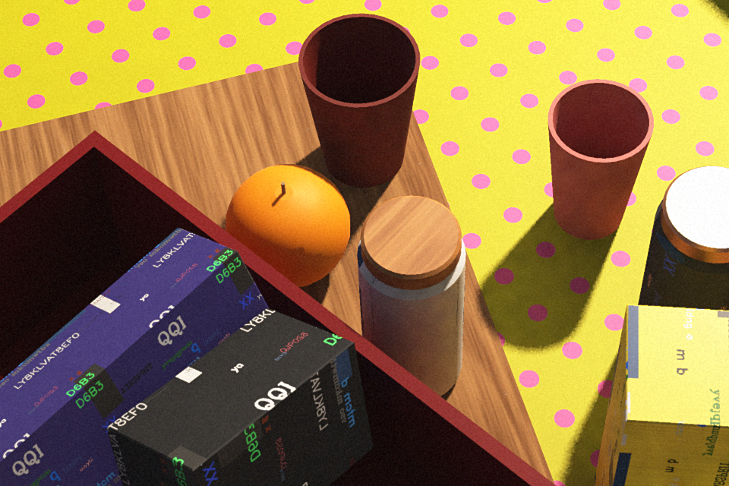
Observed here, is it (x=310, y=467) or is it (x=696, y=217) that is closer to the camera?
(x=310, y=467)

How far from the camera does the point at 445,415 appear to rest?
0.945 metres

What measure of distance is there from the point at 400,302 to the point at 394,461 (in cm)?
11.9

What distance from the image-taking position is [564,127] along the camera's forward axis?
1121 mm

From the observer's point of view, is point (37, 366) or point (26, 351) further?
point (26, 351)

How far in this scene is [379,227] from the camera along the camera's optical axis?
98.2cm

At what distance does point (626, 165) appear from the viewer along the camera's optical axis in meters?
1.076

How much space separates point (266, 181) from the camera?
109.6 cm

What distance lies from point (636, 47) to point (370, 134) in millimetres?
244

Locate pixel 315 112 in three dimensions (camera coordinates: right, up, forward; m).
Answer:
(-0.032, 0.086, 1.122)

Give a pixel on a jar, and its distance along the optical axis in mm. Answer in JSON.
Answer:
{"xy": [414, 288], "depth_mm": 971}

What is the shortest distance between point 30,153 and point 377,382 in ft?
1.188

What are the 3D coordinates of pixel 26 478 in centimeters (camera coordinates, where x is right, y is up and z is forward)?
(-17.5, -12.1, 88.4)

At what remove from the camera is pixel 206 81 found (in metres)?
1.242

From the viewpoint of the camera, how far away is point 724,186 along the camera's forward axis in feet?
3.293

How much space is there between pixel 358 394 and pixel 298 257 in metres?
0.178

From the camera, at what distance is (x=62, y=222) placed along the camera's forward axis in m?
1.079

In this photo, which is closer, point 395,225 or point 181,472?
point 181,472
